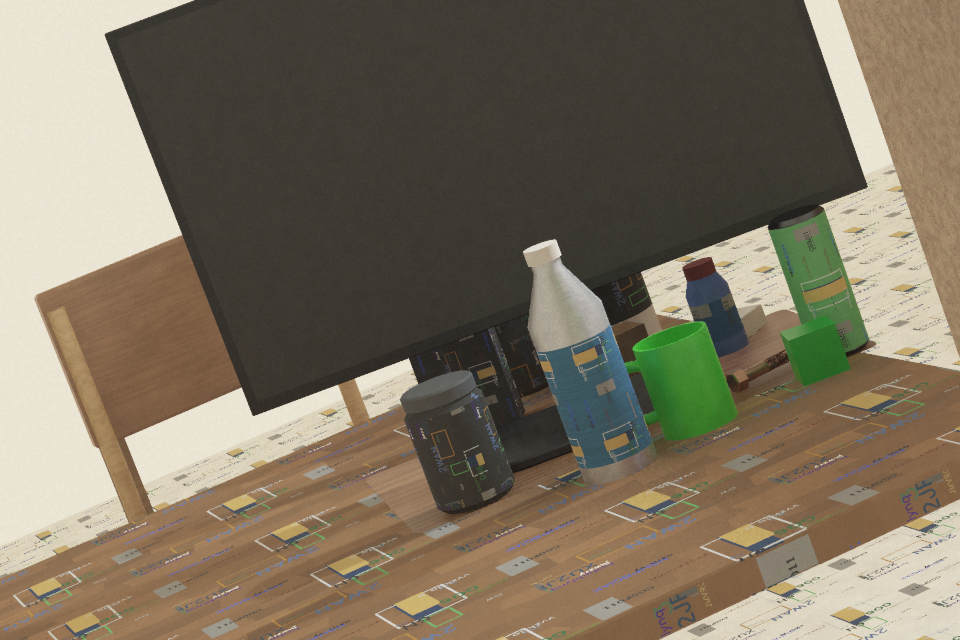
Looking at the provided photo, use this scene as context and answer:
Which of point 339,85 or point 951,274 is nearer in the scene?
point 339,85

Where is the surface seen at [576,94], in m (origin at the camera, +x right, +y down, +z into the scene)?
(0.088, -0.205, 2.651)

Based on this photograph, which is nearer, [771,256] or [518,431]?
[518,431]

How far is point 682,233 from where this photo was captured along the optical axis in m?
2.68

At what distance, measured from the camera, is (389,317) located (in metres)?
2.67

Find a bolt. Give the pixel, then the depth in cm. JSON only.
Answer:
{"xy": [754, 371], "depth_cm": 262.2}

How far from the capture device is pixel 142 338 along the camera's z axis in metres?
4.42

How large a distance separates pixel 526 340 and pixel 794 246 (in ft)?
1.34

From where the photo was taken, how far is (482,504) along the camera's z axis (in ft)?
8.35

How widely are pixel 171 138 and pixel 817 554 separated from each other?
79.4 centimetres

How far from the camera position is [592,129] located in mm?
2658

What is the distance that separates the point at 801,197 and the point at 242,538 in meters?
0.62

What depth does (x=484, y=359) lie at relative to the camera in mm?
2805

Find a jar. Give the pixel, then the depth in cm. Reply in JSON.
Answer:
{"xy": [457, 442], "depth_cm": 253.2}

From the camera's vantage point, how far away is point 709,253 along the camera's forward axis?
7.45 metres

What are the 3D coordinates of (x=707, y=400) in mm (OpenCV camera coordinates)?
(196, 69, 2515)

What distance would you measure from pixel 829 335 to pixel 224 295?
0.55 m

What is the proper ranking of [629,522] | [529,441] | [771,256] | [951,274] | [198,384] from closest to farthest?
[629,522] → [529,441] → [951,274] → [198,384] → [771,256]

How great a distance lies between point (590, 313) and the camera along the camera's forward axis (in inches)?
96.63
